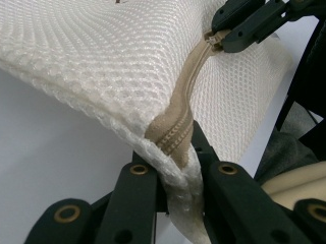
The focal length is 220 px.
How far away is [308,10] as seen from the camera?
13.9cm

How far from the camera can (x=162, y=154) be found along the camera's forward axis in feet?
0.239

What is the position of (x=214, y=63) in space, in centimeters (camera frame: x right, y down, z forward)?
(3.5, -4.1, 15.6)

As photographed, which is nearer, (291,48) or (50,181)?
(50,181)

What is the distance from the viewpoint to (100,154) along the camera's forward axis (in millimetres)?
116

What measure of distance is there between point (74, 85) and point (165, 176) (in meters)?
0.045

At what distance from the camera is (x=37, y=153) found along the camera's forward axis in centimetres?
10.2

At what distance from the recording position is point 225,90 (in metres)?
0.163

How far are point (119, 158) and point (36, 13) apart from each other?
3.66 inches

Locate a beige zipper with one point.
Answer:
[186, 97]

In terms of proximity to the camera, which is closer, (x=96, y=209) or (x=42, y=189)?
(x=96, y=209)

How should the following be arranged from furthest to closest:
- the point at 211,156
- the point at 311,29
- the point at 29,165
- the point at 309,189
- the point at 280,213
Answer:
the point at 311,29 → the point at 309,189 → the point at 29,165 → the point at 211,156 → the point at 280,213

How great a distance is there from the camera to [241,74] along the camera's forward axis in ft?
0.575

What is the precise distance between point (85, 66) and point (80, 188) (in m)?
0.058

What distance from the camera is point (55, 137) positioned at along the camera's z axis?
10.9 centimetres

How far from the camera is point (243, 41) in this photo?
0.147 metres

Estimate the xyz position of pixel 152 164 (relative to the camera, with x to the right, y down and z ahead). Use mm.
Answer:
(-4, 14, 73)

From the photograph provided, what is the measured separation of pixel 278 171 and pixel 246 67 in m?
0.145
